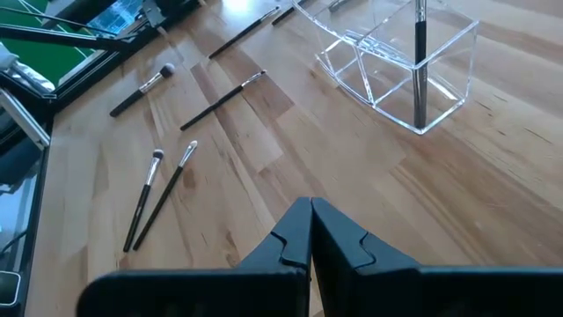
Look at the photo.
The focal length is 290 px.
Depth comparison of point (183, 111) and point (81, 129): the farther is point (81, 129).
Point (522, 14) appears at a camera distance of 10.7 inches.
When point (439, 243) and point (161, 26) are compared by distance to the camera, the closer is point (439, 243).
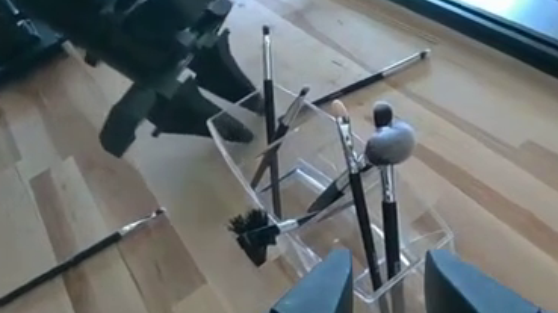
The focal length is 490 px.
Point (213, 43) appears at a camera distance of 17.4 inches.
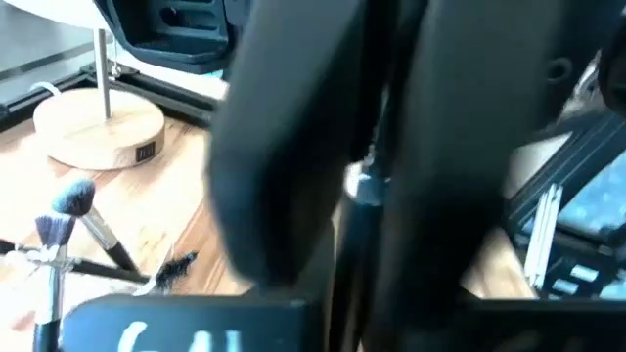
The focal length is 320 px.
Point (91, 294) appears at a camera distance of 10.4 inches.
